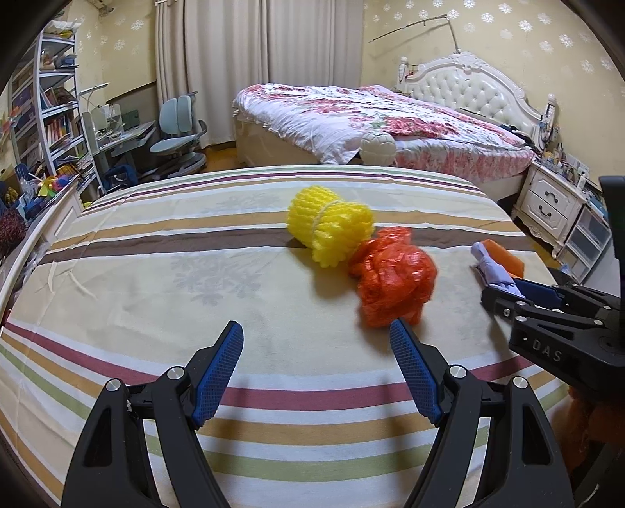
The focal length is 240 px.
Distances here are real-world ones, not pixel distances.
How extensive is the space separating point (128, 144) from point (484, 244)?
2.122 m

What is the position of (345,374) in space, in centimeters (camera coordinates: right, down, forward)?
(1.7, 6.4, 12.6)

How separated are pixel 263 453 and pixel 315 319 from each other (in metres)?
0.091

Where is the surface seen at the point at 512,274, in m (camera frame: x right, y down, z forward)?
(0.178, 0.011, 0.163)

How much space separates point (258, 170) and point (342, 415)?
1.086ft

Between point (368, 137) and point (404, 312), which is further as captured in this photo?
point (368, 137)

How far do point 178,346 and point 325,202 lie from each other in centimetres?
14.9

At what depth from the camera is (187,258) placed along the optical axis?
0.195 m

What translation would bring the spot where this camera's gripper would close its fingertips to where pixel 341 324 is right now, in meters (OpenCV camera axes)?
(0.017, 0.005, 0.020)

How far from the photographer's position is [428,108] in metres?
1.424

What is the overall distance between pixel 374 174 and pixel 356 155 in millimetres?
272

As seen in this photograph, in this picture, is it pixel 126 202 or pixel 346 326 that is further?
pixel 126 202

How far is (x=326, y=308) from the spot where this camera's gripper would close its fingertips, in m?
0.031

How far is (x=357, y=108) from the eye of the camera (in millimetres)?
781

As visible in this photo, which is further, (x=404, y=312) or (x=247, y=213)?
(x=247, y=213)

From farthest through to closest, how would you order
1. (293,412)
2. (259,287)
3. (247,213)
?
(247,213), (259,287), (293,412)

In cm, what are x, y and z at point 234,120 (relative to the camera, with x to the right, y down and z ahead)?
(-70.1, -123.3, 172.7)

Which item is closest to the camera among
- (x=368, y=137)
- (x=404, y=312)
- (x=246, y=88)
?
(x=404, y=312)

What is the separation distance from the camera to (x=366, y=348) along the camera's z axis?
138 millimetres

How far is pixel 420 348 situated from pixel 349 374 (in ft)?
0.177

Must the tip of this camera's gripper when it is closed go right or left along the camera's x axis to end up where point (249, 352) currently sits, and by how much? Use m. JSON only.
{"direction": "left", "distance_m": 0.040}

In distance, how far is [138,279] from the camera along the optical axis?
17.5 cm

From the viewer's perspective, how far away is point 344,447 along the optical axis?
0.311 ft

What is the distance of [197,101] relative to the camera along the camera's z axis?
6.118 feet

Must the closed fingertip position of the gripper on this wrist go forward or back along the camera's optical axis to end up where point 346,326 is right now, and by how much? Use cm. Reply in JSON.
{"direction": "forward", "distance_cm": 1.9}

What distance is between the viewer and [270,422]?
104mm

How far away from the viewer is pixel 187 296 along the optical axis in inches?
6.49
